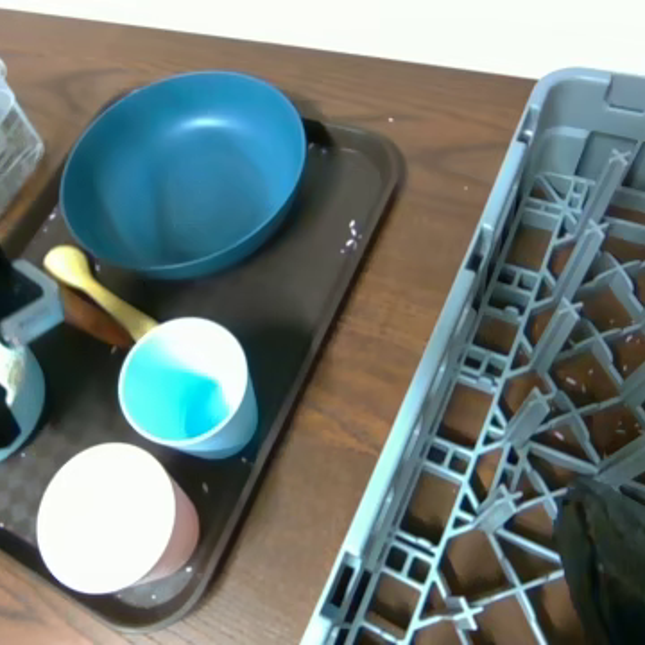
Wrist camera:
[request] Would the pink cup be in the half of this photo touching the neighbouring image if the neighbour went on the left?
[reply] yes
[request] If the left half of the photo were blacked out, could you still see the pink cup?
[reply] no
